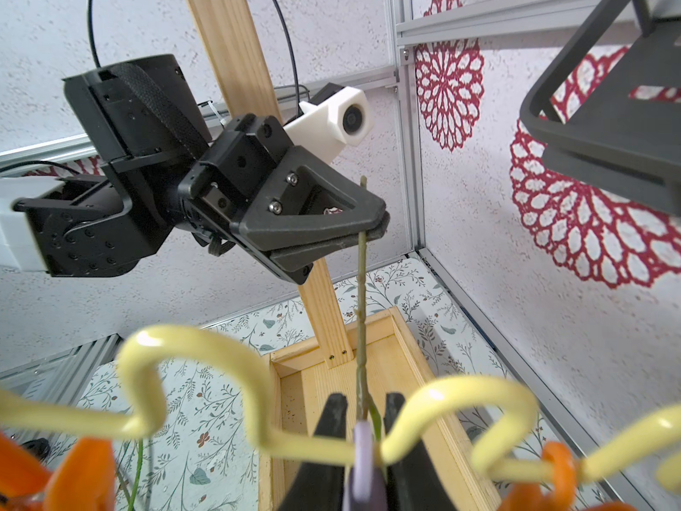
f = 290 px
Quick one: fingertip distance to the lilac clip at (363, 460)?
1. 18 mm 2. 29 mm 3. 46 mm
2
